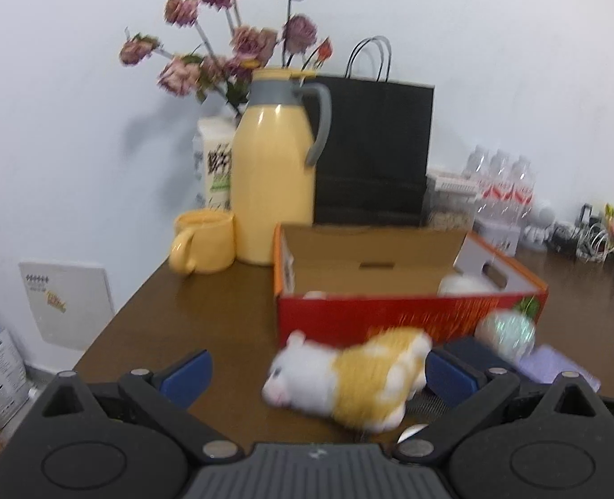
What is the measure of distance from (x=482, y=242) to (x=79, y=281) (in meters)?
1.07

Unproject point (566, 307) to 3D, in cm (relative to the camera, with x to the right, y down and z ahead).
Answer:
(43.4, 9.1, 43.2)

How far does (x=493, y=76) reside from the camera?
25.21 inches

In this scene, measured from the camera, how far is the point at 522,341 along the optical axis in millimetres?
281

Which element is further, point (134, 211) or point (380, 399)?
point (134, 211)

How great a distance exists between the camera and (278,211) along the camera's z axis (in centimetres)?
51.5

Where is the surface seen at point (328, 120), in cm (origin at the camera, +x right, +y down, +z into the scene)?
(3.1, -19.0, 46.8)

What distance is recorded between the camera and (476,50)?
62.2 cm

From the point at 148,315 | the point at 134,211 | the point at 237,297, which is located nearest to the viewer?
the point at 148,315

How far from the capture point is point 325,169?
2.100ft

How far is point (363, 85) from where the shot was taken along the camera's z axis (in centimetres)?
58.4

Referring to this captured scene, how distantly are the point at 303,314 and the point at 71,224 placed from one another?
867 mm

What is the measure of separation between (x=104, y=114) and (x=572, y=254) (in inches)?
50.05

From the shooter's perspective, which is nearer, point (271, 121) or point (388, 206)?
point (271, 121)

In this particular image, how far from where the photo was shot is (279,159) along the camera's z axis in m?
0.49

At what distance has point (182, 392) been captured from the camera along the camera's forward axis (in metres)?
0.11

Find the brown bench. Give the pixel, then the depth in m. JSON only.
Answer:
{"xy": [214, 310], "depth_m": 0.405}

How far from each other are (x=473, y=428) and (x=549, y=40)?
1.00 meters
